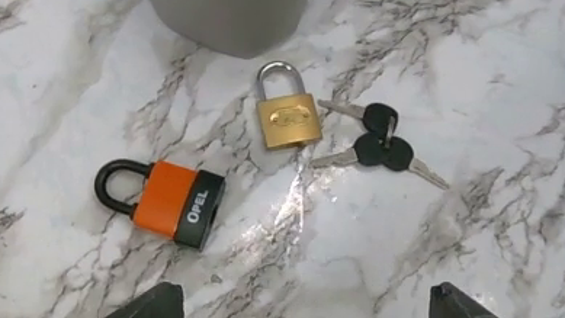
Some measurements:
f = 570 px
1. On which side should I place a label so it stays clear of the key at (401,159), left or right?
Left
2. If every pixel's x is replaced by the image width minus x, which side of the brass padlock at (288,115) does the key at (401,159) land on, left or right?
Left
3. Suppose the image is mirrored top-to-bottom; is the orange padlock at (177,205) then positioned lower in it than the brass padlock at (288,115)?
No
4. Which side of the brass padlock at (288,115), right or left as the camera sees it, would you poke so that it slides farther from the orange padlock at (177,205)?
Left
